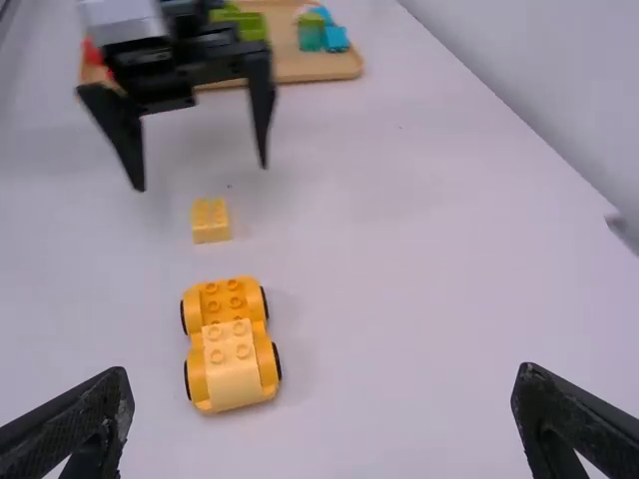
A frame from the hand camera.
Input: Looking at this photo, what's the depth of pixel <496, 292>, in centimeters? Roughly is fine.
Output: Around 34 cm.
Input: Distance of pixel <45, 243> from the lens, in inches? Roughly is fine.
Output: About 13 in.
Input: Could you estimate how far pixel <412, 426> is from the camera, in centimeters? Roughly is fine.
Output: 26 cm or so.
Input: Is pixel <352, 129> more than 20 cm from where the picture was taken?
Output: Yes
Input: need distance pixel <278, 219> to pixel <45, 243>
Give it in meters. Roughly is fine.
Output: The distance is about 0.20 m.
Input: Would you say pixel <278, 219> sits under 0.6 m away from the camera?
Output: Yes
